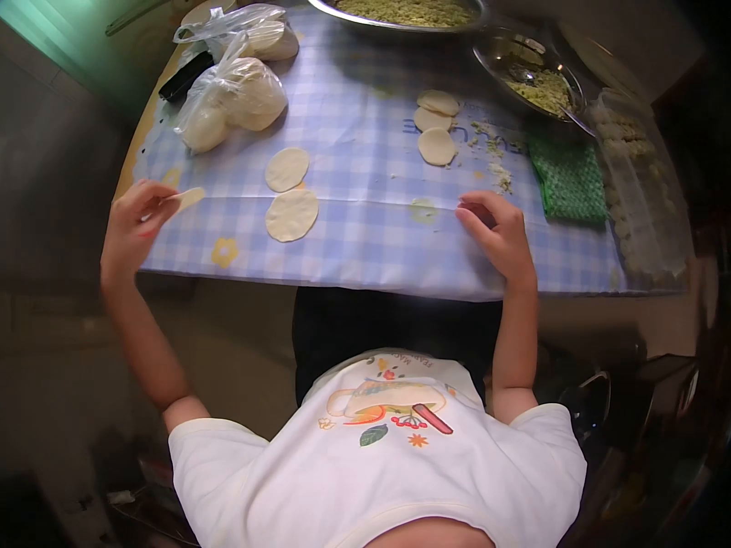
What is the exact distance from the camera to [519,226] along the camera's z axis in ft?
0.811

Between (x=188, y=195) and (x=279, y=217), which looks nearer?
(x=188, y=195)

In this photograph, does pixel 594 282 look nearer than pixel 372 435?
No

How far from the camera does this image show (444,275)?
0.297 meters

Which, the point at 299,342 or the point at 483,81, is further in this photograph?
the point at 299,342

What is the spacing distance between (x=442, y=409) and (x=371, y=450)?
93 millimetres

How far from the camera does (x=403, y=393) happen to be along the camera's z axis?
0.951 feet

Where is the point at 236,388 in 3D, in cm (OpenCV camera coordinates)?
(-59.9, 55.1, 115.3)

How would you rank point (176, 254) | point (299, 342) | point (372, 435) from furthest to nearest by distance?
point (299, 342) → point (176, 254) → point (372, 435)

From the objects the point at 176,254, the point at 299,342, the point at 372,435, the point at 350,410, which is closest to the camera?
the point at 372,435

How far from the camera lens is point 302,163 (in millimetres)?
309

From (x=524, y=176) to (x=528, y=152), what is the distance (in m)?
0.041

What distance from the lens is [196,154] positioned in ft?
1.024

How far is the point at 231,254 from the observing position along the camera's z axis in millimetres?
298

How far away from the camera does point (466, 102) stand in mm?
321

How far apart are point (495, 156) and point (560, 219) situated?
124 millimetres

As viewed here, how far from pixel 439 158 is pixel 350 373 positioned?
0.280m

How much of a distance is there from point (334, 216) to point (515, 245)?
0.193 meters

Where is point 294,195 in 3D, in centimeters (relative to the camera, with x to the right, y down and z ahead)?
(-8.0, -8.9, 30.4)

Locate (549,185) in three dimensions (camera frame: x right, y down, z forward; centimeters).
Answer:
(23.9, -10.9, 28.9)

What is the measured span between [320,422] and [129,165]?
0.478 m

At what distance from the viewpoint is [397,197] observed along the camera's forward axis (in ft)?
1.005

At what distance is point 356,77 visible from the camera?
32.1 centimetres
